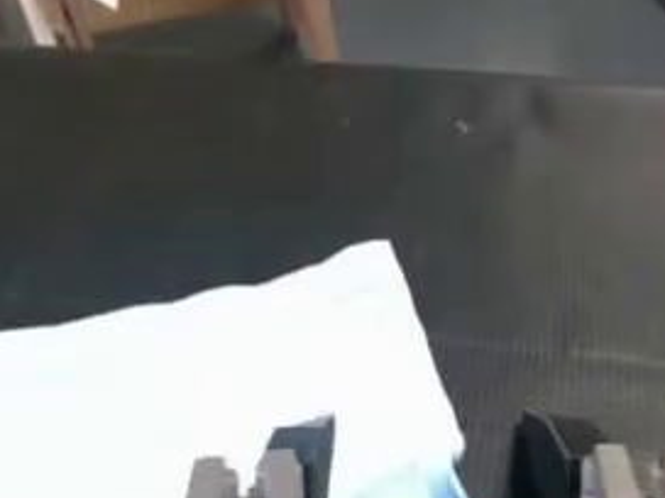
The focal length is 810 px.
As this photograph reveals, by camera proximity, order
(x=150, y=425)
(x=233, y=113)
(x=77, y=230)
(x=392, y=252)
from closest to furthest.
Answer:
1. (x=150, y=425)
2. (x=392, y=252)
3. (x=77, y=230)
4. (x=233, y=113)

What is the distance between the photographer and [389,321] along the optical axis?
0.845ft

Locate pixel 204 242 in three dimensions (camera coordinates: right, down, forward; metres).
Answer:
(-0.046, -0.002, 0.298)

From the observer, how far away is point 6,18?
3.540ft

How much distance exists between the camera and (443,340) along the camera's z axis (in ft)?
0.83

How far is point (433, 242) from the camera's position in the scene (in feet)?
0.93

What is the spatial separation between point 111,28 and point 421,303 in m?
1.78

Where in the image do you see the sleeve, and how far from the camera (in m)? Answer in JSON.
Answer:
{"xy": [169, 421], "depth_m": 0.244}

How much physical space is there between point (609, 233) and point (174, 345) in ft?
0.50

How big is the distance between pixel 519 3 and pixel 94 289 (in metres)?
1.88

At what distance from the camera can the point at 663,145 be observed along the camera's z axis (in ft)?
1.00

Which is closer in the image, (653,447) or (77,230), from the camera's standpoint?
(653,447)

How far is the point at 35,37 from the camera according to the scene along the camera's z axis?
43.29 inches

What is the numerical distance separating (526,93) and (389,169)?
7.4 cm

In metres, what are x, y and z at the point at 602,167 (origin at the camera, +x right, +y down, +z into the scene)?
(0.103, -0.031, 0.299)

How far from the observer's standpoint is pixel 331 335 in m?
0.26

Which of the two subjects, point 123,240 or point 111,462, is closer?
point 111,462

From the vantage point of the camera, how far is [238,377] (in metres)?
0.25
